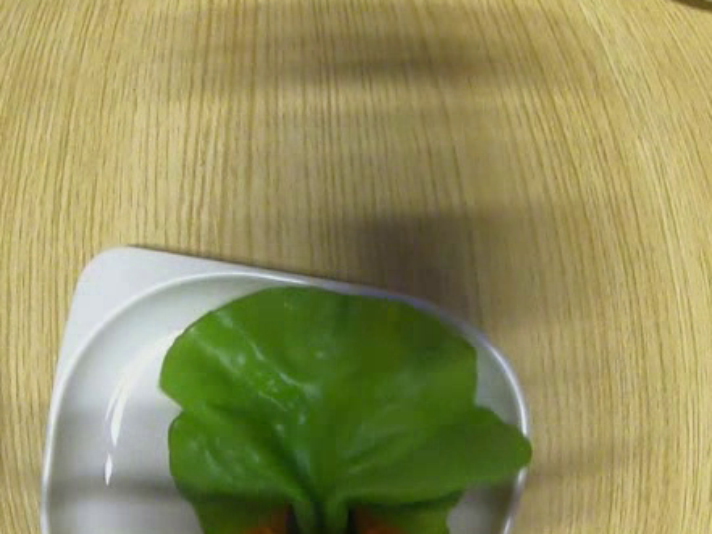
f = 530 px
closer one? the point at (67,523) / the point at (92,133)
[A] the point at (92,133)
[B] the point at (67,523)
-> [B] the point at (67,523)
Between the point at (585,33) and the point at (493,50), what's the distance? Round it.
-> 2 inches
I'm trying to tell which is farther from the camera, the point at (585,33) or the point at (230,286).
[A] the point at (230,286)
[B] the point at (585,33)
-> [B] the point at (585,33)
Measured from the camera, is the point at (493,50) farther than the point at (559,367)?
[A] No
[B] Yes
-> [B] Yes
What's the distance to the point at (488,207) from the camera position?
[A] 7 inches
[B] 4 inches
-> [A] 7 inches
